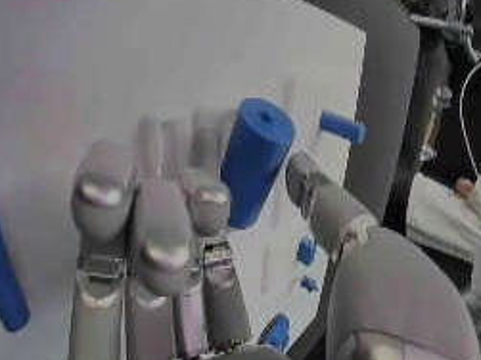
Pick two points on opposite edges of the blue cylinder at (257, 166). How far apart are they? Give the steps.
Real size ≈ 3.0 cm
Edge pixels: (225, 157), (279, 172)
Apparent size = √((279 - 225)² + (172 - 157)²) = 56 px
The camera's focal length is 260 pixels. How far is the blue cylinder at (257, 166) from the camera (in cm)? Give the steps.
Distance from the camera = focal length × real size / apparent size = 260 × 3.0 / 56 = 13.9 cm
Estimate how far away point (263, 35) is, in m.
0.154
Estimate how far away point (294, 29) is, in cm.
17.4
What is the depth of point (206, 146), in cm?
14.9
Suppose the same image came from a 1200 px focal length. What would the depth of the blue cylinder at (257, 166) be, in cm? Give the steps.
Distance from the camera = focal length × real size / apparent size = 1200 × 3.0 / 56 = 64.3 cm
